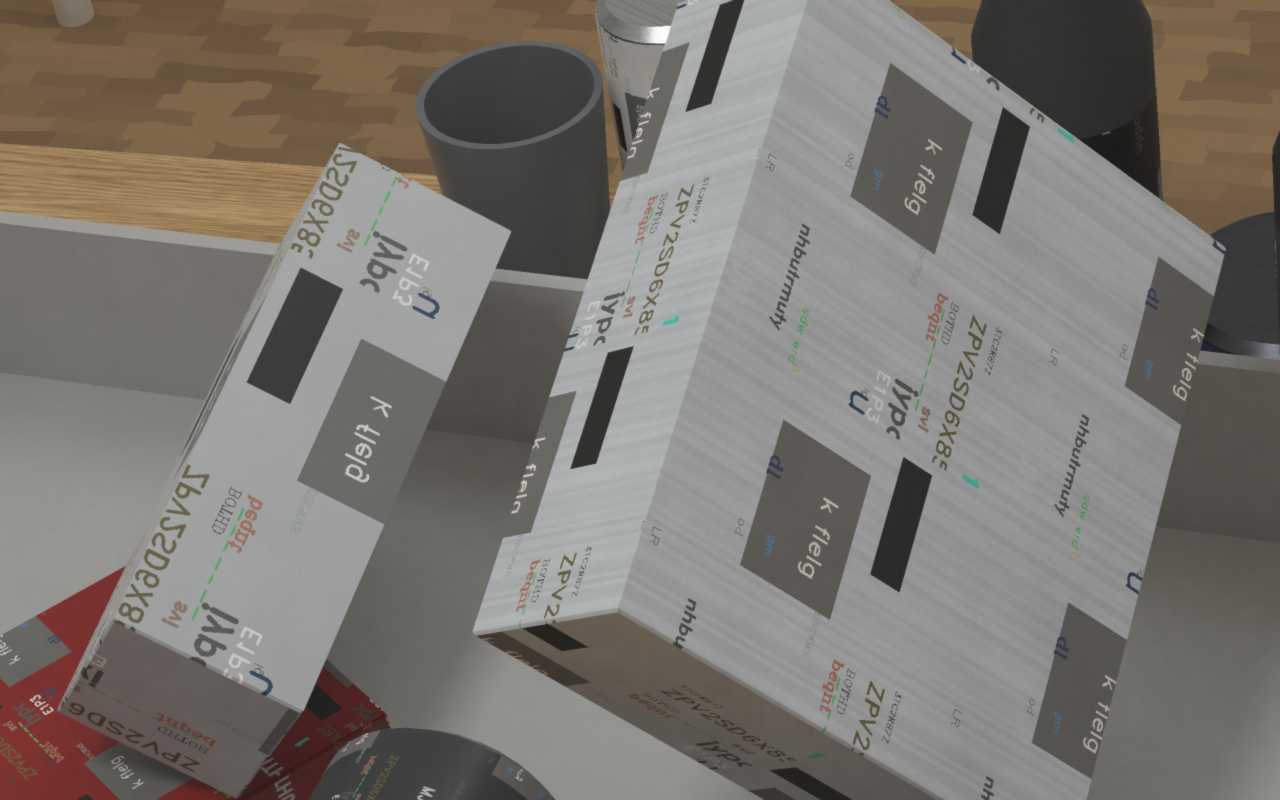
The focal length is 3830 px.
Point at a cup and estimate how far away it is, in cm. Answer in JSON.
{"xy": [528, 174], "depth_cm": 132.5}
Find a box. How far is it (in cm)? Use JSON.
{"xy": [287, 476], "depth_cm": 117.5}
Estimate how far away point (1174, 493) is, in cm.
126.5
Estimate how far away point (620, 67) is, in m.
1.33
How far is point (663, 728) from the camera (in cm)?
104.4
